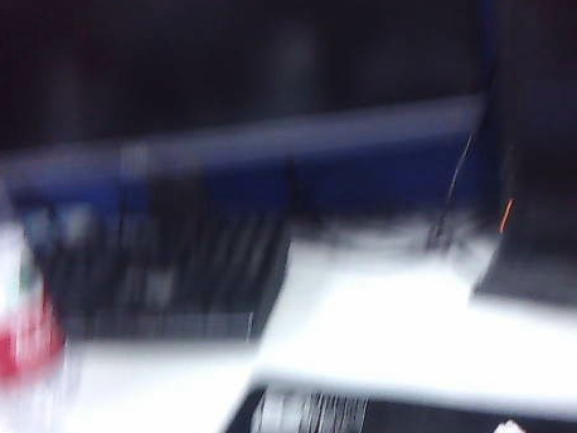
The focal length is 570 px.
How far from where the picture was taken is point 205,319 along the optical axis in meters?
0.445

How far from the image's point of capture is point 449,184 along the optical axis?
2.105 feet

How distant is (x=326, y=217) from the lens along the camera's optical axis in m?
0.657

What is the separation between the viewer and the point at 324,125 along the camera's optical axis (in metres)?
0.496

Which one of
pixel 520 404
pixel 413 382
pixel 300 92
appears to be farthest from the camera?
pixel 300 92

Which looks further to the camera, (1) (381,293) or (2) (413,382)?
(1) (381,293)

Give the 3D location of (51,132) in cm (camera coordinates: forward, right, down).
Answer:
(51.5, -20.6, -7.3)

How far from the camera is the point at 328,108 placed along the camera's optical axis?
0.490 m

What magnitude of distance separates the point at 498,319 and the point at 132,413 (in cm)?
28.2

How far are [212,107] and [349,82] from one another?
11.9cm

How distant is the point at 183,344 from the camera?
0.474m

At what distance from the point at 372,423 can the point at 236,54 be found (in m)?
0.305

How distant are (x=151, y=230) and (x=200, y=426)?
0.782 feet

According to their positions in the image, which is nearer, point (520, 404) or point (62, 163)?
point (520, 404)

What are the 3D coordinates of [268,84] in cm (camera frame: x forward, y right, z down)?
(48.5, -1.6, -11.1)

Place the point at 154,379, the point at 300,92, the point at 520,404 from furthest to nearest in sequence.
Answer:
the point at 300,92, the point at 154,379, the point at 520,404

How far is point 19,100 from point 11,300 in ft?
0.659

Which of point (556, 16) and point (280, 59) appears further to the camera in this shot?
point (280, 59)

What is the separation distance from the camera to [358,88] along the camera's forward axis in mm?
482

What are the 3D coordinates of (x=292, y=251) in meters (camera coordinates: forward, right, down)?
(0.601, 0.005, 0.036)

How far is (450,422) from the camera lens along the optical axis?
13.83 inches

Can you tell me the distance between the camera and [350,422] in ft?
1.200

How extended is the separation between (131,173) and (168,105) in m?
0.220
